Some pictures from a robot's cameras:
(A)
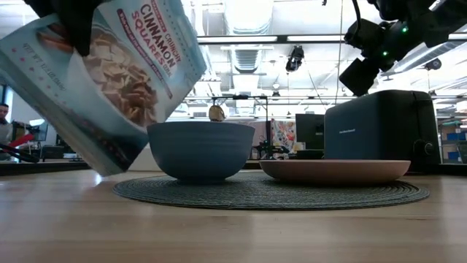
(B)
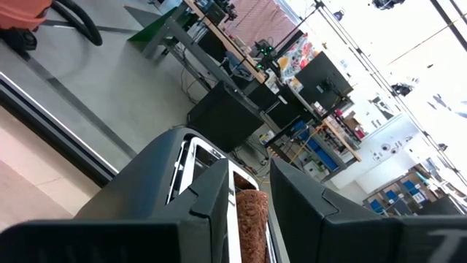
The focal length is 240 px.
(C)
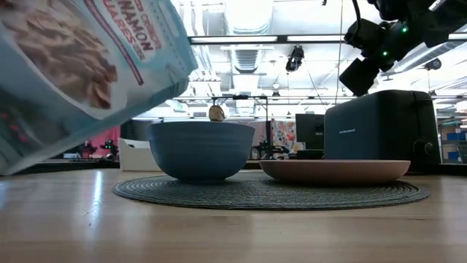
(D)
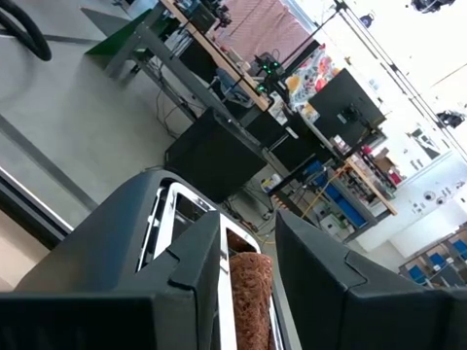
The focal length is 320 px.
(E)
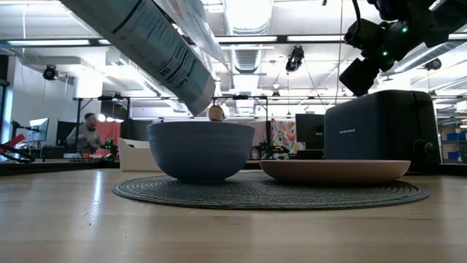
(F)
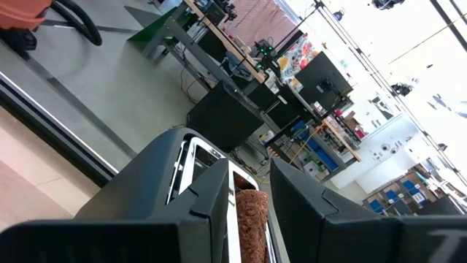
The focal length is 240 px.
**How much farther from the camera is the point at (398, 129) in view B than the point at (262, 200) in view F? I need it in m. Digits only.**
3.57

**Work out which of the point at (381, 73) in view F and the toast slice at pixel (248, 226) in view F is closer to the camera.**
toast slice at pixel (248, 226) in view F

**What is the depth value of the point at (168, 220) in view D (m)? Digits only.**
0.18

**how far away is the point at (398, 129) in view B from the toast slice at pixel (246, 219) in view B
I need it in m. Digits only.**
4.46

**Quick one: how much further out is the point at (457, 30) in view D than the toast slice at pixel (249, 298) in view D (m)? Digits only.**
3.03

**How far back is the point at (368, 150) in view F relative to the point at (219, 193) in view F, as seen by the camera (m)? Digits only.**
3.93

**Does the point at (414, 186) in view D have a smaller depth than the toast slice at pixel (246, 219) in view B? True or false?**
false

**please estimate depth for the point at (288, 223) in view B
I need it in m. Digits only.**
0.08

